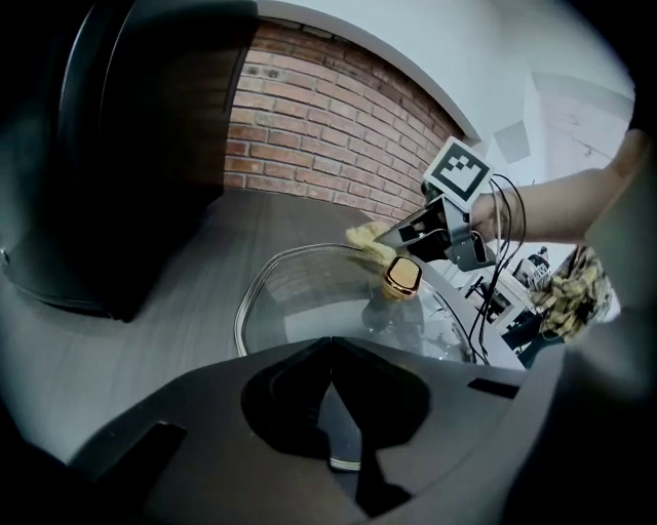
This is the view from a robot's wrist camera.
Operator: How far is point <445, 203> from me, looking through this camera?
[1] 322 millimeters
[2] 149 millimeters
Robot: 2
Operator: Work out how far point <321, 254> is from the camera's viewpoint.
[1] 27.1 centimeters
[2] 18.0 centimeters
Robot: 1
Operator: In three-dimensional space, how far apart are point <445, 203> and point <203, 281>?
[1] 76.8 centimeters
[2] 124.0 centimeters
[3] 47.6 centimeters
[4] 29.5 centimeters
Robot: 4
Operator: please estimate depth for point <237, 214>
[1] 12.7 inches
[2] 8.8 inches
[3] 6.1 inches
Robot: 1
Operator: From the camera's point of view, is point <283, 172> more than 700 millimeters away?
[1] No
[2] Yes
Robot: 1
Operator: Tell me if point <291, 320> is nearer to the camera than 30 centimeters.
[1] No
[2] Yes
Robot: 2
